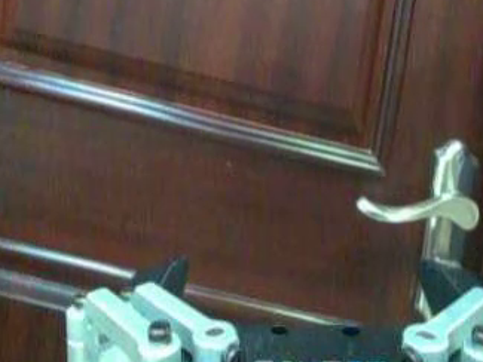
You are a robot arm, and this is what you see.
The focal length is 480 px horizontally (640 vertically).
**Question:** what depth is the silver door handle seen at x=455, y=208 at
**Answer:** Looking through the camera, the silver door handle seen at x=455, y=208 is about 0.453 metres away.

